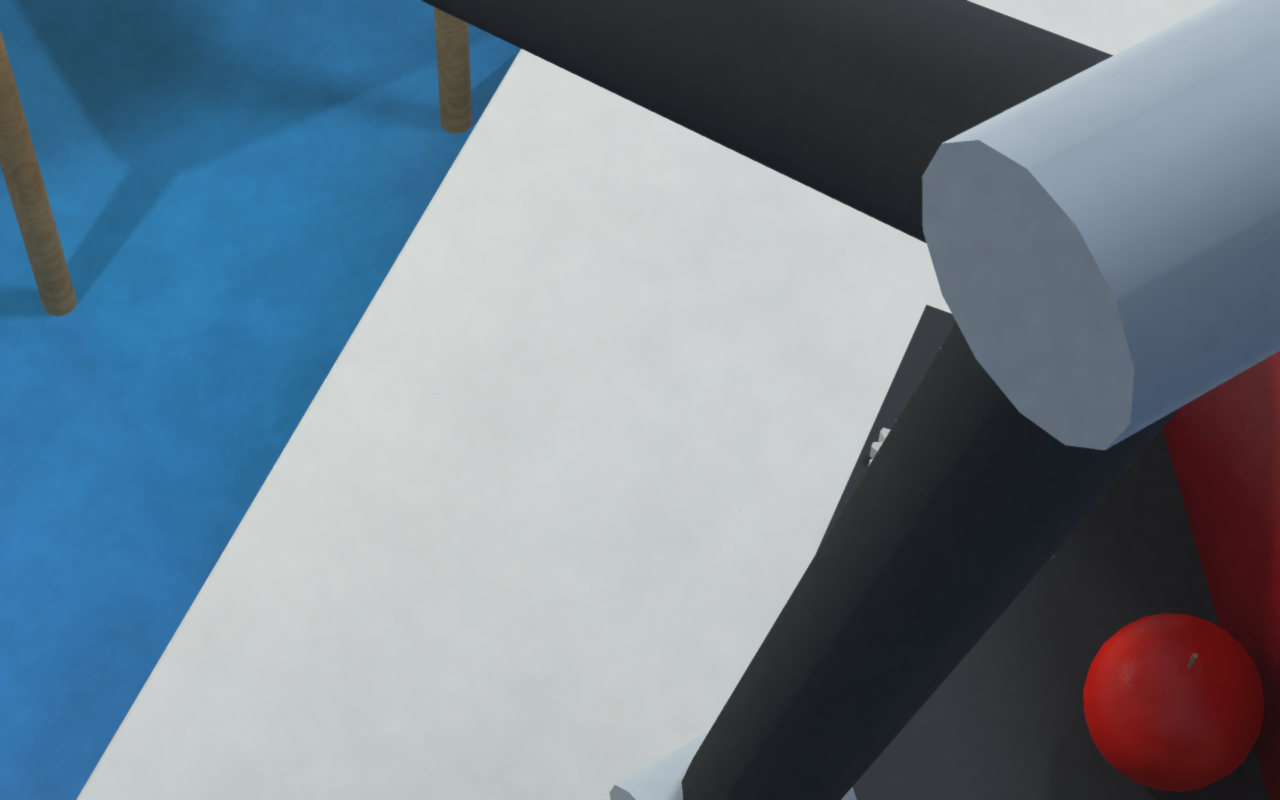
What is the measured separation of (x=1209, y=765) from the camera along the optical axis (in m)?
1.122

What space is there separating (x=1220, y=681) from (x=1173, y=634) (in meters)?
0.029

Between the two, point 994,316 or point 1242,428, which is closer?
point 994,316

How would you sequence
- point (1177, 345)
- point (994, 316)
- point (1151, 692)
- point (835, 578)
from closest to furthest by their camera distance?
point (1177, 345), point (994, 316), point (835, 578), point (1151, 692)

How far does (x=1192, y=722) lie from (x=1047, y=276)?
2.098 ft

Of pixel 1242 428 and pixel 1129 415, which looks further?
pixel 1242 428

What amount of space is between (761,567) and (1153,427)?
25.28 inches

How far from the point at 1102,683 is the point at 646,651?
210 millimetres

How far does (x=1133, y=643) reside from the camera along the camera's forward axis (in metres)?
1.134

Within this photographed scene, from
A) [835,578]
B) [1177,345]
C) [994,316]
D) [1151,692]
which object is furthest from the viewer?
[1151,692]

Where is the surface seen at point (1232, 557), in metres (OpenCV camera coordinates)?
(0.271, 0.072, 1.183)

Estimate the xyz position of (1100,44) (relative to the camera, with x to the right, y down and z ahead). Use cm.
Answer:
(24.9, -19.2, 139.8)

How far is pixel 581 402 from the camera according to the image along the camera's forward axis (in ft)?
4.165

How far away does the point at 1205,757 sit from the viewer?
1.118 metres

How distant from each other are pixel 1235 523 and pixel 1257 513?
3.2cm

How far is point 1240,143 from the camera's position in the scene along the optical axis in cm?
50.7

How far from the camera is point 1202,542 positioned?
122.5cm

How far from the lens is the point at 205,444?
2094 millimetres

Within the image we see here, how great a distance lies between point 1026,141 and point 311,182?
5.802 ft

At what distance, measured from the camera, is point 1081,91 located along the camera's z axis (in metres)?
0.520

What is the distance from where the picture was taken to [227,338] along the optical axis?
214.9 cm

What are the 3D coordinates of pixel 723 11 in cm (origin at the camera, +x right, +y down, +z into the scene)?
(2.0, -9.1, 60.7)

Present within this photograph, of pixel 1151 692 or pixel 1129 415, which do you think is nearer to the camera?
pixel 1129 415
